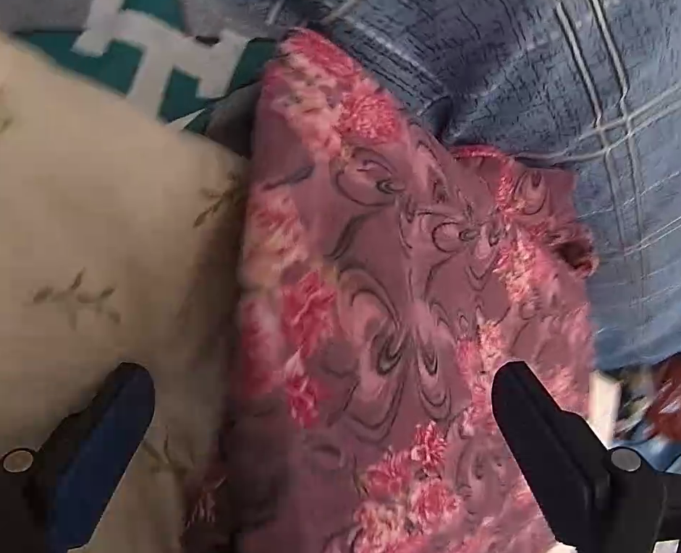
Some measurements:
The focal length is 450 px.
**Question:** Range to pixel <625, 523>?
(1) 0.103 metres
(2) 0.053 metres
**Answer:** 2

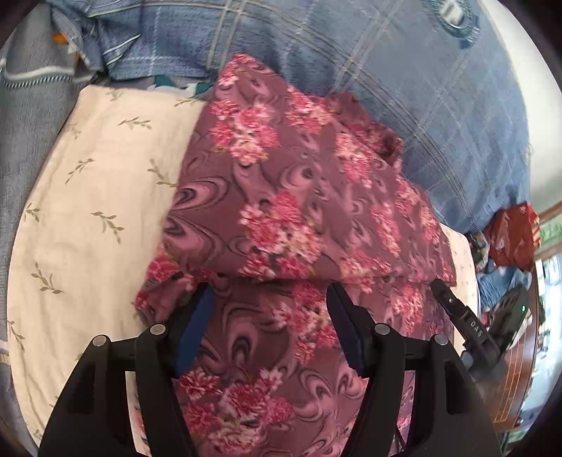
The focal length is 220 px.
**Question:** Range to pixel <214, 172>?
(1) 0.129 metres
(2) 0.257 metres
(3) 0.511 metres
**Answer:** 1

